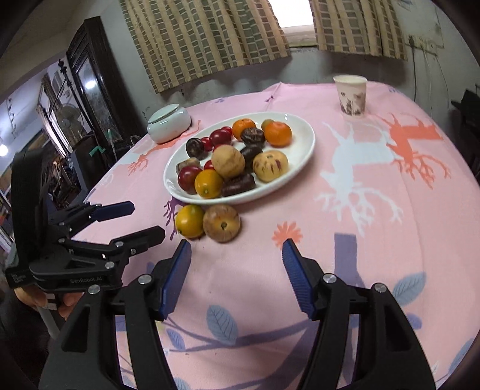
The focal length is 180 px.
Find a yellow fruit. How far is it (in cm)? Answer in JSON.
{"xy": [189, 220], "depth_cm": 20.2}
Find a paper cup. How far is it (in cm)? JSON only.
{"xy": [351, 94], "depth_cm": 26.2}
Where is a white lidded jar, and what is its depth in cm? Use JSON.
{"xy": [168, 123], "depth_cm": 46.4}
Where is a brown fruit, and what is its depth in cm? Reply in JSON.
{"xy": [221, 223], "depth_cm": 19.3}
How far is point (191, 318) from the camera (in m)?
0.15
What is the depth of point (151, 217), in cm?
27.8
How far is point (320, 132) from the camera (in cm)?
29.6
